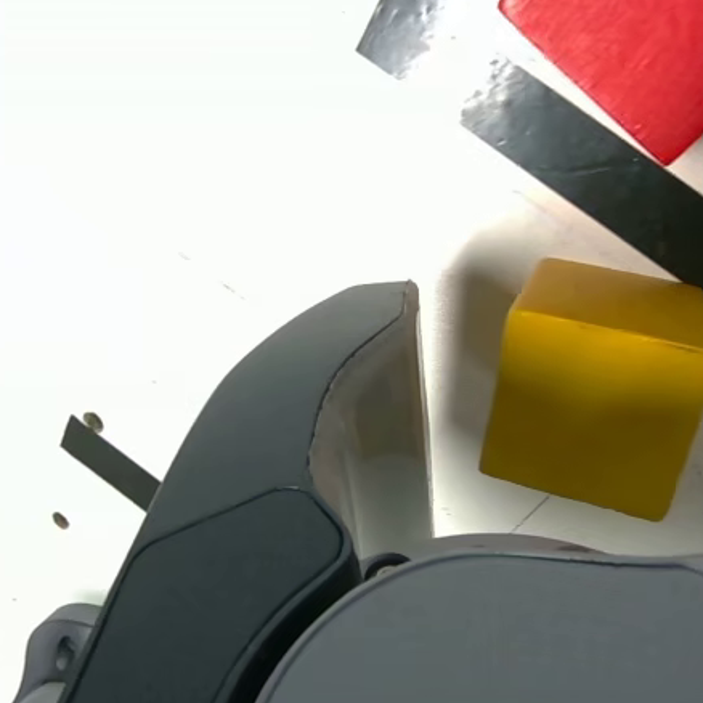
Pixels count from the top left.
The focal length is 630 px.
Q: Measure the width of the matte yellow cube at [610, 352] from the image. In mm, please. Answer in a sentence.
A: It measures about 39 mm.
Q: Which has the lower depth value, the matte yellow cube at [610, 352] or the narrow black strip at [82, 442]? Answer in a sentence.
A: The matte yellow cube is the nearer one.
